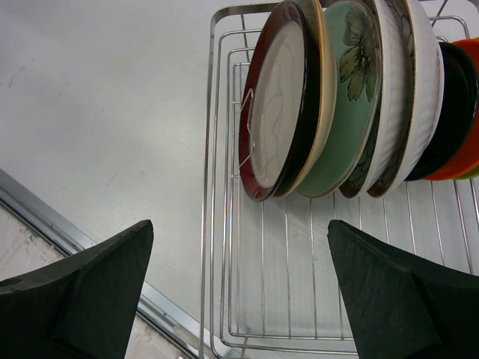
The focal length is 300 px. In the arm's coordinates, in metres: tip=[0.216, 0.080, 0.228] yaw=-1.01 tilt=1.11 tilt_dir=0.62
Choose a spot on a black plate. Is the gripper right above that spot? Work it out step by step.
Black plate: at (459, 101)
Where the gripper would land: (262, 247)
Offset right in the picture ≈ 0.187 m
Offset up in the picture ≈ 0.119 m
Picture right, in the arm's axes = (cos(yaw), sin(yaw)) = (cos(-1.01), sin(-1.01)) = (0.532, -0.847)
Picture up, in the arm's axes = (-sin(yaw), cos(yaw)) = (0.847, 0.532)
Move = offset right · picture right + offset up · picture up = 0.187 · (0.532, -0.847) + 0.119 · (0.847, 0.532) = (0.200, -0.095) m
New position = tip + move = (0.216, 0.080) + (0.200, -0.095) = (0.416, -0.015) m
Length of the move = √(0.200² + (-0.095)²) = 0.221 m
Lined up (within 0.02 m)? 0.221 ≥ 0.02, so no
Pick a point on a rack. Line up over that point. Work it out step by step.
Rack: at (272, 301)
Where the gripper would land: (262, 247)
Offset right in the picture ≈ 0.010 m
Offset up in the picture ≈ -0.064 m
Picture right, in the arm's axes = (cos(yaw), sin(yaw)) = (cos(-1.01), sin(-1.01)) = (0.532, -0.847)
Picture up, in the arm's axes = (-sin(yaw), cos(yaw)) = (0.847, 0.532)
Move = offset right · picture right + offset up · picture up = 0.010 · (0.532, -0.847) + (-0.064) · (0.847, 0.532) = (-0.049, -0.043) m
New position = tip + move = (0.216, 0.080) + (-0.049, -0.043) = (0.167, 0.037) m
Length of the move = √((-0.049)² + (-0.043)²) = 0.065 m
Lined up before the move (within 0.02 m)? 0.065 ≥ 0.02, so no
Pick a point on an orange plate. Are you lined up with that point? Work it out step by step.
Orange plate: at (465, 161)
Where the gripper would land: (262, 247)
Offset right in the picture ≈ 0.204 m
Offset up in the picture ≈ 0.074 m
Picture right, in the arm's axes = (cos(yaw), sin(yaw)) = (cos(-1.01), sin(-1.01)) = (0.532, -0.847)
Picture up, in the arm's axes = (-sin(yaw), cos(yaw)) = (0.847, 0.532)
Move = offset right · picture right + offset up · picture up = 0.204 · (0.532, -0.847) + 0.074 · (0.847, 0.532) = (0.171, -0.133) m
New position = tip + move = (0.216, 0.080) + (0.171, -0.133) = (0.387, -0.053) m
Length of the move = √(0.171² + (-0.133)²) = 0.217 m
Lined up (within 0.02 m)? 0.217 ≥ 0.02, so no
